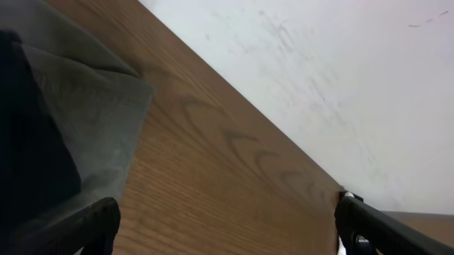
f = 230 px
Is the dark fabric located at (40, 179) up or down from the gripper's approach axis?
Down
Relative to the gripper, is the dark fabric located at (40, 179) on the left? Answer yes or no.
Yes
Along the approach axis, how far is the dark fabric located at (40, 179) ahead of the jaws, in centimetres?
~6.9 centimetres
